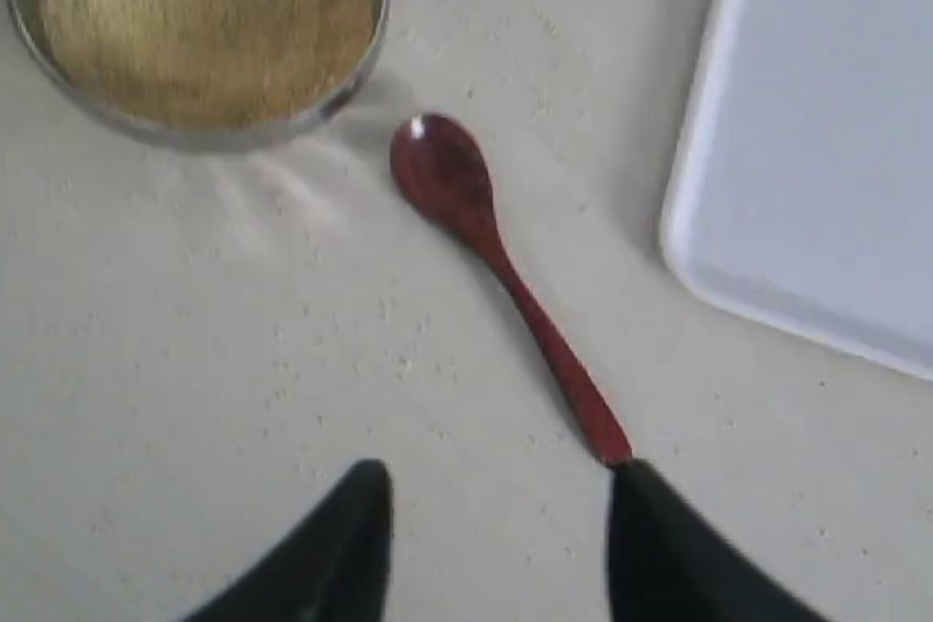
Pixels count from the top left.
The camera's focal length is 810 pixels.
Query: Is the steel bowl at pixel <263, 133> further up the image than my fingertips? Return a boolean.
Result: True.
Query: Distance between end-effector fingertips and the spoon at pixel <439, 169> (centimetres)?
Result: About 26.1 centimetres from the spoon at pixel <439, 169>.
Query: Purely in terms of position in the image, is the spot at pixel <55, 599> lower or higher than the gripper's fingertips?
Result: In the image, the spot at pixel <55, 599> appears lower than the gripper's fingertips.
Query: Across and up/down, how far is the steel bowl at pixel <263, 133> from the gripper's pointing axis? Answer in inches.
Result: Move the gripper 3.4 inches to the left and 1.0 inches up.
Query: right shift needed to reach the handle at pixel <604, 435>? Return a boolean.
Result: true
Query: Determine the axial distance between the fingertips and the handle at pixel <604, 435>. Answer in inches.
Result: Approx. 8.2 inches.
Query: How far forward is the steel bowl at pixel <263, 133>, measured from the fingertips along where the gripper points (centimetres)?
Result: About 20.0 centimetres.
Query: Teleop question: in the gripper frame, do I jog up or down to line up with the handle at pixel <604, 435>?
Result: To aim directly at the handle at pixel <604, 435>, the end effector must shift, in its own frame, down.
